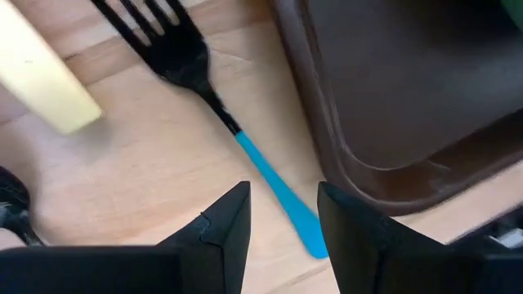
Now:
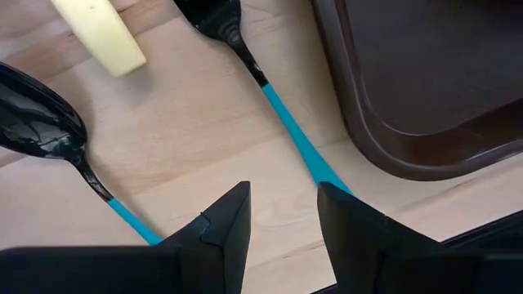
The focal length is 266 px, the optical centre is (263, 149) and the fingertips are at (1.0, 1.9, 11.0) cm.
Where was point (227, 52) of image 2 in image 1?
[195, 100]
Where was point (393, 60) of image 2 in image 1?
[365, 99]
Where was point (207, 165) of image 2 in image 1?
[176, 216]
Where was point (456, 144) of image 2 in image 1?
[424, 177]
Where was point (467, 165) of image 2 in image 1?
[435, 197]
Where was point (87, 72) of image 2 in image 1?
[27, 128]
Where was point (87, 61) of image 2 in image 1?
[26, 116]
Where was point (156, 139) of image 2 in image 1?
[117, 194]
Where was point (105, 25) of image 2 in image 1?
[47, 79]
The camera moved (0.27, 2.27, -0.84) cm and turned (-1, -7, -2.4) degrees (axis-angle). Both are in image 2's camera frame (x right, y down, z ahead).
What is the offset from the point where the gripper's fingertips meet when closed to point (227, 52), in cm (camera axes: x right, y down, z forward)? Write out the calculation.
Same point in image 1: (195, 100)
Lens distortion: small
With the camera's turn undone = (195, 100) rotated by (1, 7, 2.4) degrees = (231, 94)
Disparity in y = 94 − 52 = 42 px
Pixels from centre = 94 − 149 = -55 px
Depth = (focal length × move down − pixels from centre × move ahead) / disparity = (266 × 2.27 − (-55) × (-0.84)) / 42 = (603.82 − 46.2) / 42 = 557.62 / 42 = 13.3 cm
Right of the camera = (x − centre x) × depth / focal length = (227 − 263) × 13.3 / 266 = -1.8 cm
Down from the camera = (y − centre y) × depth / focal length = (52 − 149) × 13.3 / 266 = -4.9 cm
From the fingertips = (right, down, depth) − fingertips = (-1.8, -4.9, 13.3) − (1.0, 1.9, 11.0) = (-2.8, -6.8, 2.3) cm
Between the fingers? no
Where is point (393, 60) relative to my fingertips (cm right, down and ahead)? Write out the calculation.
Same point in image 1: (365, 99)
Lens distortion: small
With the camera's turn undone = (365, 99) rotated by (1, 7, 2.4) degrees = (407, 96)
Disparity in y = 96 − 60 = 36 px
Pixels from centre = 96 − 149 = -53 px
Depth = (focal length × move down − pixels from centre × move ahead) / disparity = (266 × 2.27 − (-53) × (-0.84)) / 36 = (603.82 − 44.52) / 36 = 559.3 / 36 = 15.5 cm
Right of the camera = (x − centre x) × depth / focal length = (393 − 263) × 15.5 / 266 = 7.6 cm
Down from the camera = (y − centre y) × depth / focal length = (60 − 149) × 15.5 / 266 = -5.2 cm
From the fingertips = (right, down, depth) − fingertips = (7.6, -5.2, 15.5) − (1.0, 1.9, 11.0) = (6.6, -7.1, 4.5) cm
Between the fingers? no
